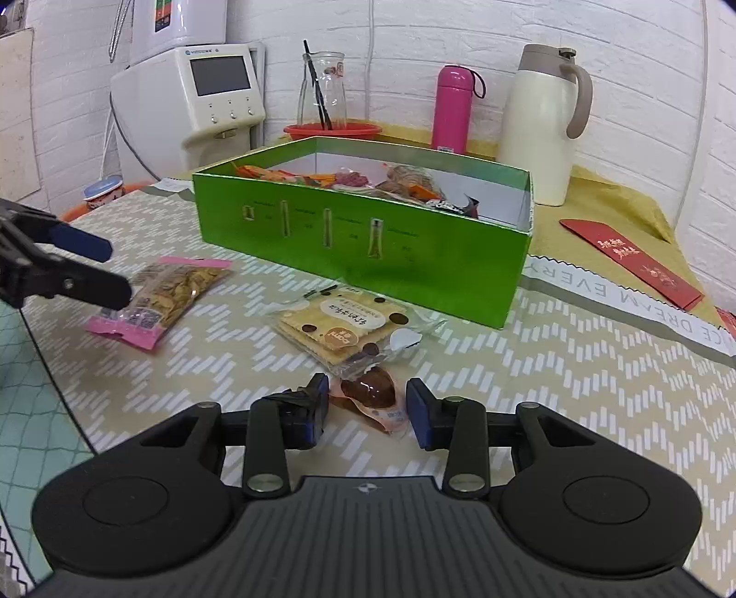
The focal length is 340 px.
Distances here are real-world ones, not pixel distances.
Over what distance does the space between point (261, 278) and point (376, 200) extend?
0.110m

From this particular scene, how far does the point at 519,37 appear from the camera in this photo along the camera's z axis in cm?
43.7

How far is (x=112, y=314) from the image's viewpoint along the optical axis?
0.630 ft

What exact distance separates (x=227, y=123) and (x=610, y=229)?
773 millimetres

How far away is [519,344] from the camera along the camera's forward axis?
0.675ft

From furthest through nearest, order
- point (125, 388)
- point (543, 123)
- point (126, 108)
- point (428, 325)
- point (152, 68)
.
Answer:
1. point (126, 108)
2. point (152, 68)
3. point (543, 123)
4. point (428, 325)
5. point (125, 388)

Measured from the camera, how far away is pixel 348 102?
0.660 metres

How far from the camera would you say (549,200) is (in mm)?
473

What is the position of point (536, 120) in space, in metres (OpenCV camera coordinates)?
(0.252, -0.270, 0.419)

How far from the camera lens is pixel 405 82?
58.7 cm

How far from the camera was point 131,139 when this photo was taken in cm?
70.0

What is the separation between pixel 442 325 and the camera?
0.717 feet

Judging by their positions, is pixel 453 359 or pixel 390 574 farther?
pixel 453 359

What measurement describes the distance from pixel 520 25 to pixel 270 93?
603 mm

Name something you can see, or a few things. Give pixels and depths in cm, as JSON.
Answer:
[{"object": "biscuit packet", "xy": [340, 322], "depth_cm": 18.9}, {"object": "small brown candy", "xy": [372, 391], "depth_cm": 14.1}]

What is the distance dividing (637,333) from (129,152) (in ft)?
3.705

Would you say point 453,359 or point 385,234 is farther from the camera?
point 385,234

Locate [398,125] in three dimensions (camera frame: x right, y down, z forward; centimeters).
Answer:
(6.2, -35.9, 64.1)
